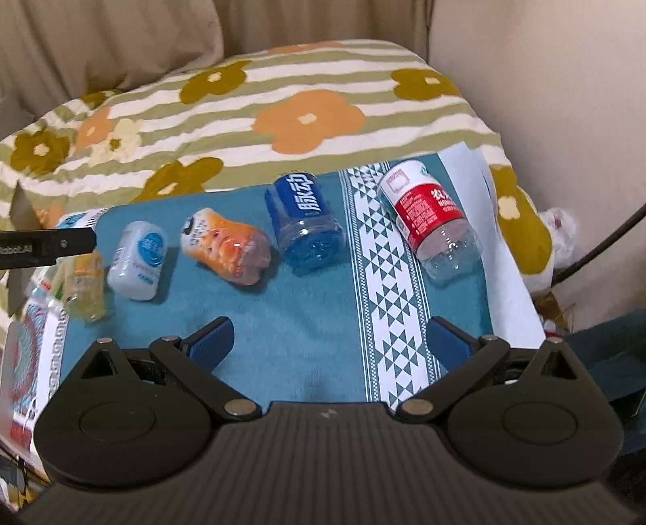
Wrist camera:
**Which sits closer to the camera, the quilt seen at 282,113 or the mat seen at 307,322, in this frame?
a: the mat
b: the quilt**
a: the mat

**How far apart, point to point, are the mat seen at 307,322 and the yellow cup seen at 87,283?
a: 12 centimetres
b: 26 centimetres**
b: 26 centimetres

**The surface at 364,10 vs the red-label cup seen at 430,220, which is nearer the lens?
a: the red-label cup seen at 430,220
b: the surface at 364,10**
a: the red-label cup seen at 430,220

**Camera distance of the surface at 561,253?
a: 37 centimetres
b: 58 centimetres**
b: 58 centimetres

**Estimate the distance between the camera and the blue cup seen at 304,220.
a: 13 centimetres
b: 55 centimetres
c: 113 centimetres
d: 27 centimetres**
d: 27 centimetres

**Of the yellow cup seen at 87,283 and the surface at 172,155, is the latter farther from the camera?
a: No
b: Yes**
b: Yes

